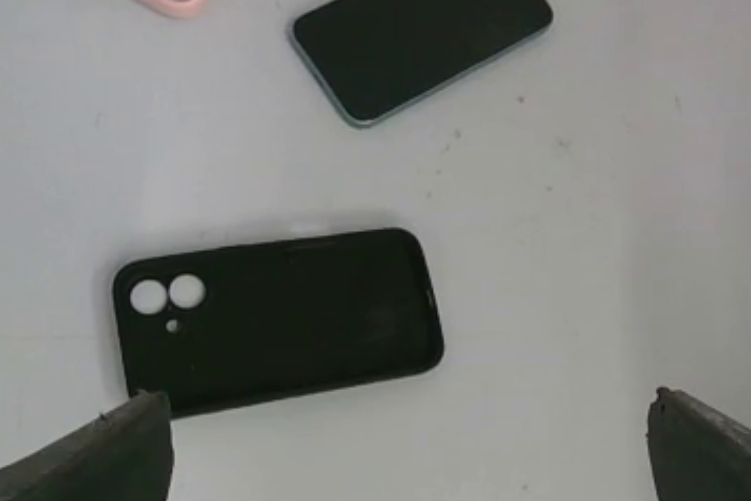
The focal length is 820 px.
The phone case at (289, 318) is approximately 75 mm in width.
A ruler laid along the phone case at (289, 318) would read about 152 mm.
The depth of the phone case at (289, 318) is 399 mm.
